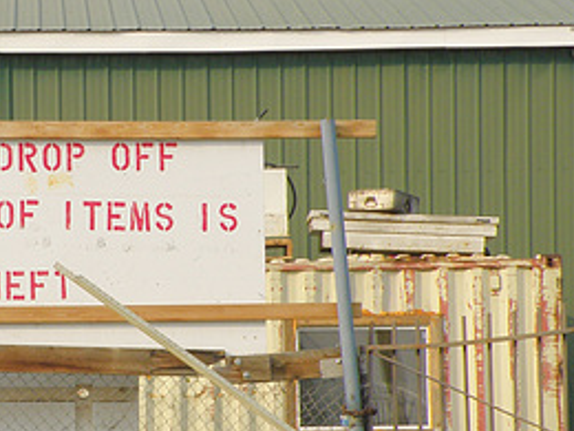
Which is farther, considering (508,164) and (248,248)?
(508,164)

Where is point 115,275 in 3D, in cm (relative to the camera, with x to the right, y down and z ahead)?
(-109, 38, 945)

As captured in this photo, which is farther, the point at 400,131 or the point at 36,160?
the point at 400,131

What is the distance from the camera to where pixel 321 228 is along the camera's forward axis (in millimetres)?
13984

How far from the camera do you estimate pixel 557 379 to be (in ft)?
48.0

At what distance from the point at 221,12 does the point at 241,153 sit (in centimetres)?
786

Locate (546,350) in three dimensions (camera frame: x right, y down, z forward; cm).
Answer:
(252, 132, 1468)

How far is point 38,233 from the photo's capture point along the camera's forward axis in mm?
9376

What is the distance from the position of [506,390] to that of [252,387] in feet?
8.90

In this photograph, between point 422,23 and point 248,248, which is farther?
point 422,23

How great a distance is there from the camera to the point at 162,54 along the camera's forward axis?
16.4 metres

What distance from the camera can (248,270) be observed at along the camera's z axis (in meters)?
9.65

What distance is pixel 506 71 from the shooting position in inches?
664

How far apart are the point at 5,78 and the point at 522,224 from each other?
5907 mm

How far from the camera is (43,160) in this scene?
945 centimetres

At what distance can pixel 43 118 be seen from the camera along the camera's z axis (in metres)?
15.9

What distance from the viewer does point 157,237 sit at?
9544mm

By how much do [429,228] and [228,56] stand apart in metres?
3.31

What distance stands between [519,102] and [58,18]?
522 cm

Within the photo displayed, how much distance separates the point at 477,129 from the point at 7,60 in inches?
206

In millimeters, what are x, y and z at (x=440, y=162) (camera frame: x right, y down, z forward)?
(1695, -580, 16800)
